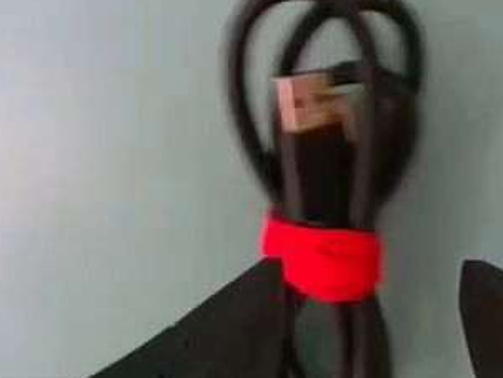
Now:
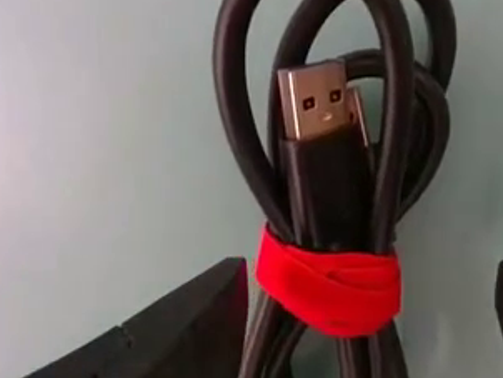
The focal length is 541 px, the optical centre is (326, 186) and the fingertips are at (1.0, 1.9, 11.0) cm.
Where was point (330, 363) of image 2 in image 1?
[323, 330]
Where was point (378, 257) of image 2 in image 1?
[361, 233]
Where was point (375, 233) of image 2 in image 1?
[356, 214]
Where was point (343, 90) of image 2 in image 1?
[330, 94]
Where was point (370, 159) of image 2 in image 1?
[353, 150]
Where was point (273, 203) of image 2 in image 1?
[270, 189]
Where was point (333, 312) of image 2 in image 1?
[323, 279]
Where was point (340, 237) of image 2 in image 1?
[327, 214]
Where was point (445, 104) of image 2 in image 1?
[415, 103]
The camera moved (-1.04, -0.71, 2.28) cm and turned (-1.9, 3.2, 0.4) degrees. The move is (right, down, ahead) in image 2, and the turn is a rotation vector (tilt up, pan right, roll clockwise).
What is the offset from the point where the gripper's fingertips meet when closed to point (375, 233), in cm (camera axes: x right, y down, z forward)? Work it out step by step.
In image 1: (356, 214)
Lens distortion: small
Corrected for the turn = (356, 214) rotated by (1.9, -3.2, -0.4) degrees = (326, 196)
Disparity in x = 326 − 375 = -49 px
Pixels from centre = 326 − 326 = 0 px
Depth = (focal length × move right − pixels from centre × move ahead) / disparity = (541 × (-1.04) − 0 × 2.28) / (-49) = (-562.64 − 0) / (-49) = -562.64 / (-49) = 11.5 cm
Right of the camera = (x − centre x) × depth / focal length = (375 − 326) × 11.5 / 541 = 1.0 cm
Down from the camera = (y − centre y) × depth / focal length = (233 − 186) × 11.5 / 541 = 1.0 cm
From the fingertips = (right, down, depth) − fingertips = (1.0, 1.0, 11.5) − (1.0, 1.9, 11.0) = (0.0, -0.9, 0.5) cm
Would closing now pinch that exact spot? maybe
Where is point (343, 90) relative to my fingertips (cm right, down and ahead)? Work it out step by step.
In image 1: (330, 94)
Lens distortion: small
Corrected for the turn = (330, 94) rotated by (1.9, -3.2, -0.4) degrees = (299, 75)
Disparity in x = 299 − 343 = -44 px
Pixels from centre = 299 − 326 = -27 px
Depth = (focal length × move right − pixels from centre × move ahead) / disparity = (541 × (-1.04) − (-27) × 2.28) / (-44) = (-562.64 − (-61.56)) / (-44) = -501.08 / (-44) = 11.4 cm
Right of the camera = (x − centre x) × depth / focal length = (343 − 326) × 11.4 / 541 = 0.4 cm
Down from the camera = (y − centre y) × depth / focal length = (90 − 186) × 11.4 / 541 = -2.0 cm
From the fingertips = (right, down, depth) − fingertips = (0.4, -2.0, 11.4) − (1.0, 1.9, 11.0) = (-0.6, -3.9, 0.4) cm
Would closing now pinch that exact spot? no
